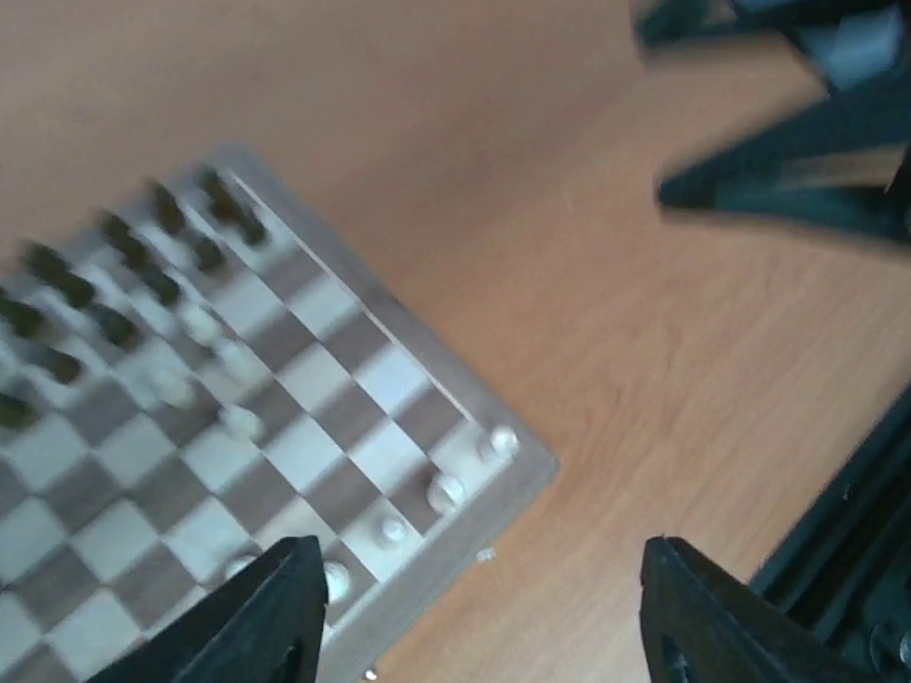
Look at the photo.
Query: tool tip to the board near (x=131, y=498), distance please
Tell me briefly.
Result: About 27.2 cm from the board near (x=131, y=498).
